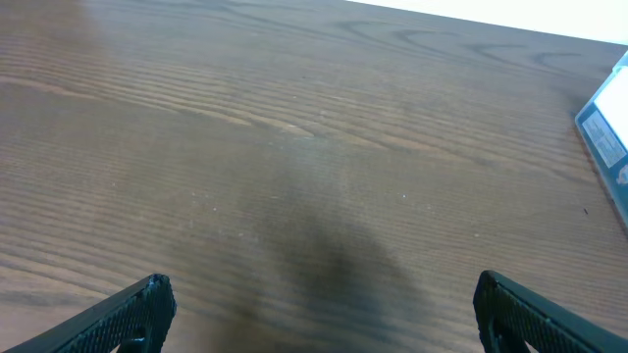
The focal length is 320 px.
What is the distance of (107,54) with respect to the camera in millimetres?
374

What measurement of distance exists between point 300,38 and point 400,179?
264 millimetres

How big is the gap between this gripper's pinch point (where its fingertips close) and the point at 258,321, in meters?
0.12

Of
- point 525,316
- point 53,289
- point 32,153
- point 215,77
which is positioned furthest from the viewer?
point 215,77

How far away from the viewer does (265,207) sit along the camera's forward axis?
0.840 ft

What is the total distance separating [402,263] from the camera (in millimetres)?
236

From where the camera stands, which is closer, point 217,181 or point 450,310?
point 450,310

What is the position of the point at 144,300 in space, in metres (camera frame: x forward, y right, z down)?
(0.081, -0.044, 0.032)

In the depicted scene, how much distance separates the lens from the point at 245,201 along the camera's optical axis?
10.15 inches

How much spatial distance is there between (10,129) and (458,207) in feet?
1.33

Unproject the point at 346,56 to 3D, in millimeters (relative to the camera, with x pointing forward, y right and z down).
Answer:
(418, 40, -159)

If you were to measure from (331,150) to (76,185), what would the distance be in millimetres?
215

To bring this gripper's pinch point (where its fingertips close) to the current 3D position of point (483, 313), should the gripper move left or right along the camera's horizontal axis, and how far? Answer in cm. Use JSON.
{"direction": "right", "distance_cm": 4.9}

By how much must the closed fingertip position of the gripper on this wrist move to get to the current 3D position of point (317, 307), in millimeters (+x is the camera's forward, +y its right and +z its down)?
(115, 2, 52)

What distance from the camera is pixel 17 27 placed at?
393 mm

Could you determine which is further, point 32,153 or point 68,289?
point 32,153

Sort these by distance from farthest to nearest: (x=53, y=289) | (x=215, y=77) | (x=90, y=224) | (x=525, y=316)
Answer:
1. (x=215, y=77)
2. (x=90, y=224)
3. (x=53, y=289)
4. (x=525, y=316)

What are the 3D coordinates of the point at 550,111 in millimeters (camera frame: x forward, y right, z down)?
(380, 283, -80)

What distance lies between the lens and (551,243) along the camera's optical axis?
258 millimetres

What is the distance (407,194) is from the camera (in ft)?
0.91

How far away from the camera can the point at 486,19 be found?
531 millimetres

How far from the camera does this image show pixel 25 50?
364 millimetres

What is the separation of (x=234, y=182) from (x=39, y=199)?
146 millimetres

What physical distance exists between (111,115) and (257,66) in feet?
0.55

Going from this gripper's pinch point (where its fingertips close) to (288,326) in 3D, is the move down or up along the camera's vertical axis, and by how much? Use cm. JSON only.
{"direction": "down", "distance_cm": 6.0}
